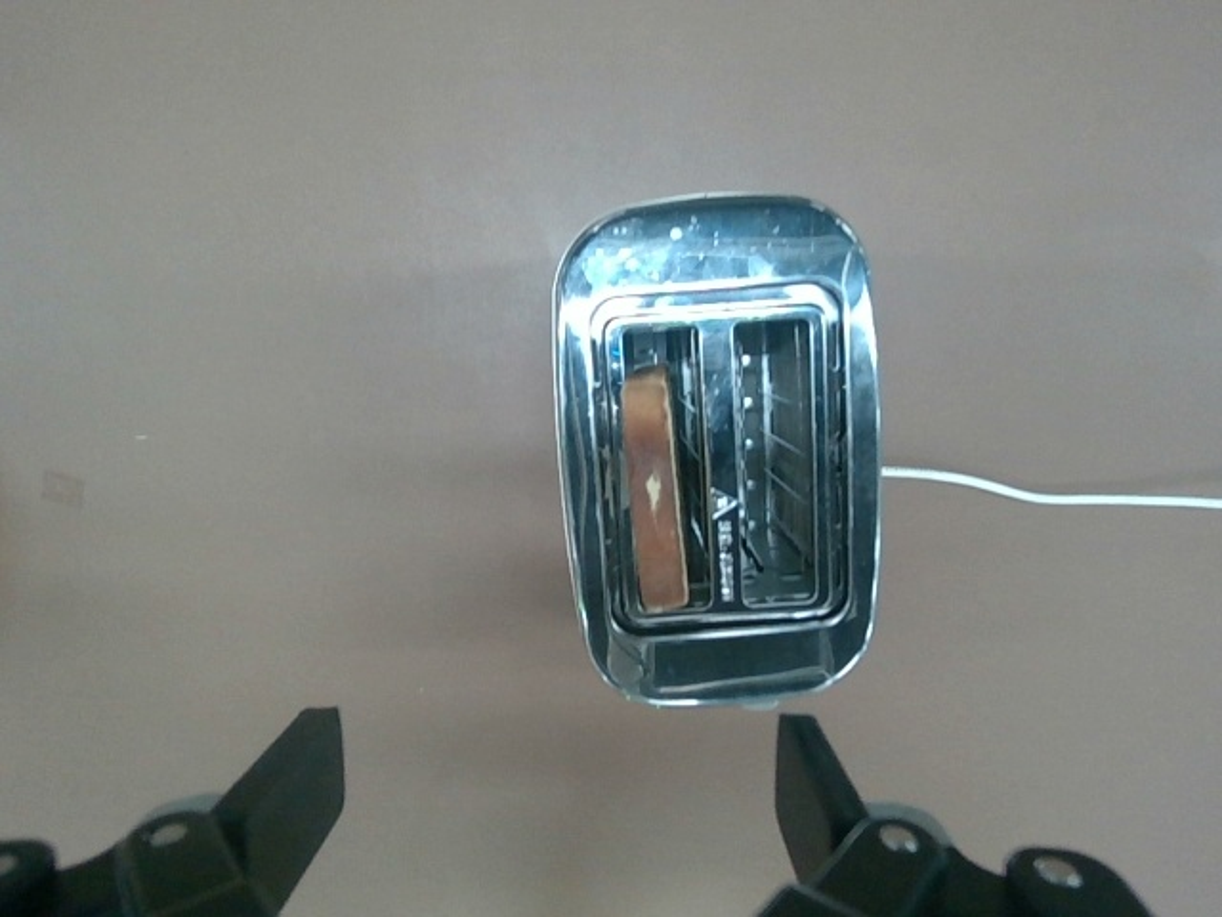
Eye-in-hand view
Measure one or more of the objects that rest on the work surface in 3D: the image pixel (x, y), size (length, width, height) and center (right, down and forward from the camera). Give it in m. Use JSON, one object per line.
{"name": "silver metal toaster", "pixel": [716, 400], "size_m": [0.242, 0.151, 0.226], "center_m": [0.052, -0.009, 0.426]}

